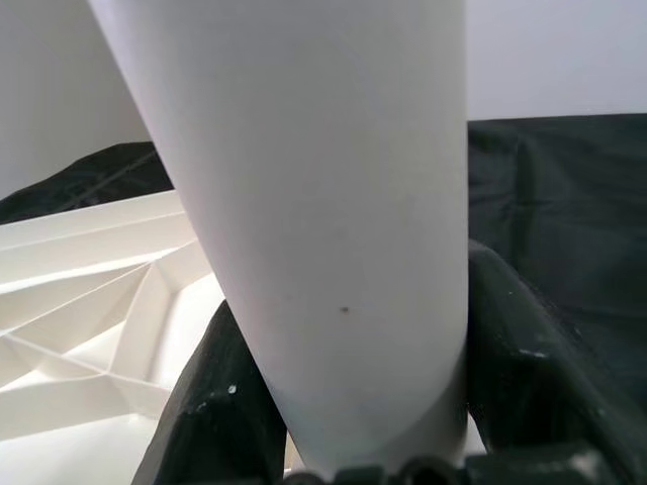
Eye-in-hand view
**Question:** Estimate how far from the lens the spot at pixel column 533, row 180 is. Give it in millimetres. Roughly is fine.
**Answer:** 435 mm

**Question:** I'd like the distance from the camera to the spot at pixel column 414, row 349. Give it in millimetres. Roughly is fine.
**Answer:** 58 mm

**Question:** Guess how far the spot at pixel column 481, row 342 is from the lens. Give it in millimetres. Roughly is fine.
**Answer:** 62 mm

